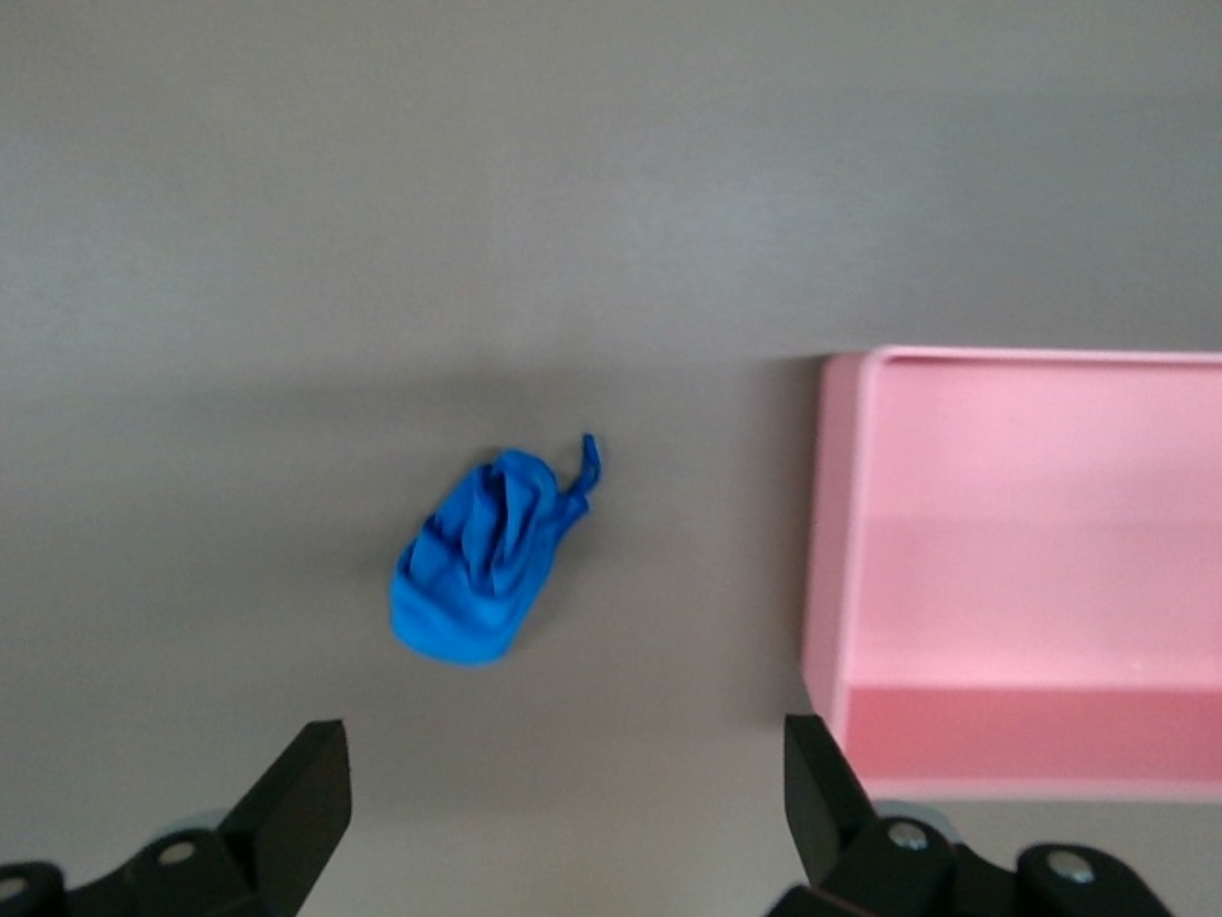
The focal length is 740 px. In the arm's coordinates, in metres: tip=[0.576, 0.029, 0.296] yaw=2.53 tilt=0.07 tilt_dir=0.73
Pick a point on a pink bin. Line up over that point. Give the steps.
Pink bin: at (1016, 600)
Spot straight below the gripper: (601, 468)
Offset right in the picture ≈ 0.269 m
Offset up in the picture ≈ -0.091 m
Picture right, in the arm's axes = (cos(yaw), sin(yaw)) = (cos(2.53), sin(2.53)) = (-0.819, 0.574)
Picture up, in the arm's axes = (-sin(yaw), cos(yaw)) = (-0.574, -0.819)
Move = offset right × picture right + offset up × picture up = 0.269 × (-0.819, 0.574) + (-0.091) × (-0.574, -0.819) = (-0.168, 0.229) m
Target = tip + move = (0.576, 0.029) + (-0.168, 0.229) = (0.408, 0.258) m
Length of the move = √((-0.168)² + 0.229²) = 0.284 m
Lined up to begin with (within 0.02 m)? 0.284 ≥ 0.02, so no
